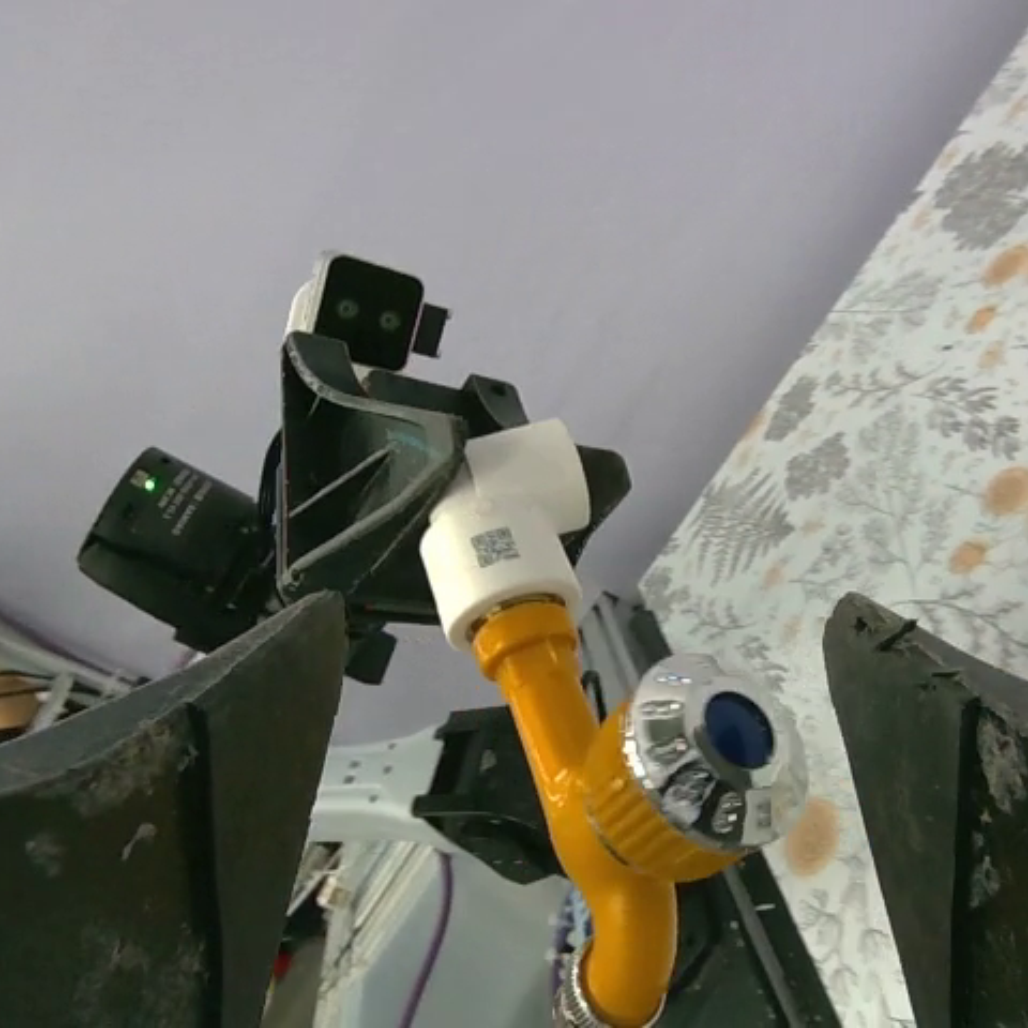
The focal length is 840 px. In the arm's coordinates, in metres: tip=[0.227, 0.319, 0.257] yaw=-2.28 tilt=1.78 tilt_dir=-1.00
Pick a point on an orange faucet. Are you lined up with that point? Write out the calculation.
Orange faucet: at (605, 825)
Spot straight below the gripper: right of the picture
Offset right in the picture: about -0.030 m
Offset up in the picture: about -0.013 m
Picture right, in the arm's axes = (cos(yaw), sin(yaw)) = (cos(-2.28), sin(-2.28)) = (-0.651, -0.759)
Picture up, in the arm's axes = (-sin(yaw), cos(yaw)) = (0.759, -0.651)
Move = offset right * picture right + offset up * picture up = -0.030 * (-0.651, -0.759) + (-0.013) * (0.759, -0.651) = (0.010, 0.031) m
Goal = tip + move = (0.227, 0.319) + (0.010, 0.031) = (0.237, 0.350) m
Distance to move = sqrt(0.010^2 + 0.031^2) = 0.033 m
Lined up (within 0.02 m)? 0.033 >= 0.02, so no
